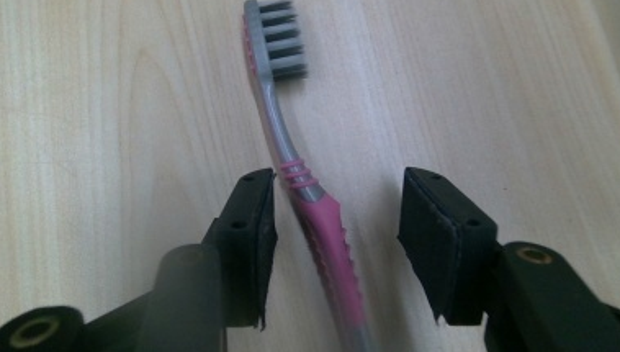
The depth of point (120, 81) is 12.0 centimetres.
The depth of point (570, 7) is 13.0 centimetres.
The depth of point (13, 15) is 12.3 centimetres.
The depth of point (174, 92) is 12.0 centimetres.
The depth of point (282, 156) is 11.4 centimetres.
